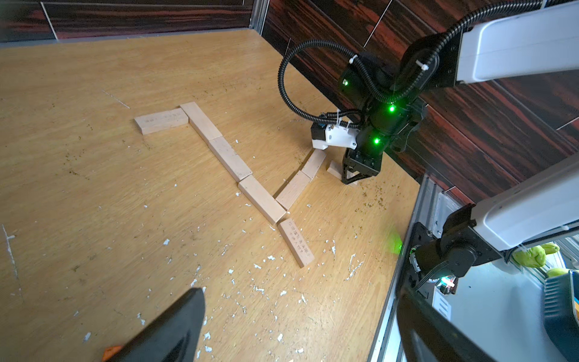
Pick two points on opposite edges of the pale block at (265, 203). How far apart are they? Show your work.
True span ≈ 9.0 cm
Endpoints: (243, 179), (280, 219)
Span in the image = √((280 - 243)² + (219 - 179)²) = 54 px
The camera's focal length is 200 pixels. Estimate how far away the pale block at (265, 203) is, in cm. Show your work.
Depth = focal length × true span / span in the image = 200 × 9.0 / 54 = 33.3 cm
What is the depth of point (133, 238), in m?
0.255
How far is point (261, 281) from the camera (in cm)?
29.2
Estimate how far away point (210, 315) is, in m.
0.248
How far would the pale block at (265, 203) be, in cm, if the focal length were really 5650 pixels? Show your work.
Depth = focal length × true span / span in the image = 5650 × 9.0 / 54 = 941.7 cm
